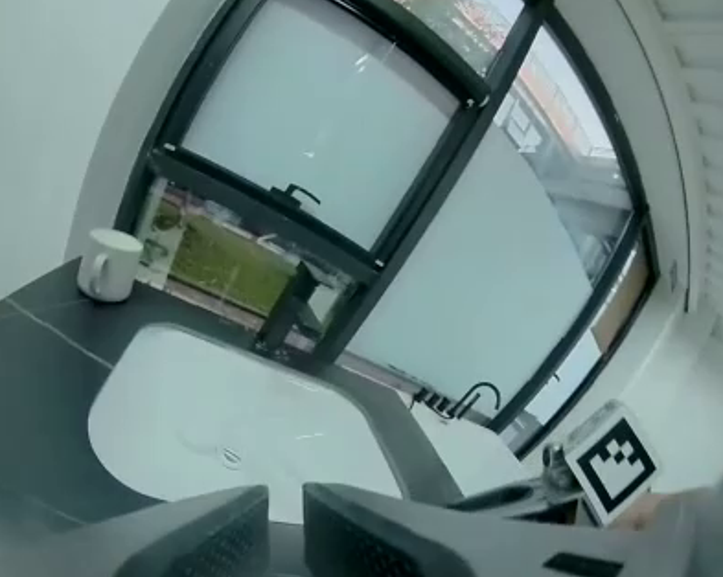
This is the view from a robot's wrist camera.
When point (401, 320) and point (497, 328) are compared by distance to the camera, the closer is point (401, 320).
In this image, the depth of point (357, 320) is roughly 1.24 meters.
As the crow flies, point (484, 434) to point (96, 133) is 2.62 meters.
The Euclidean distance from point (401, 320) to point (357, 320) measures 0.28 meters.
Of point (530, 375) and point (332, 339), the shallower in depth is point (332, 339).
Of point (484, 434) and point (96, 133), nearest the camera position is point (96, 133).
The estimated distance from point (497, 328) to point (332, 339) is 1.10 meters.
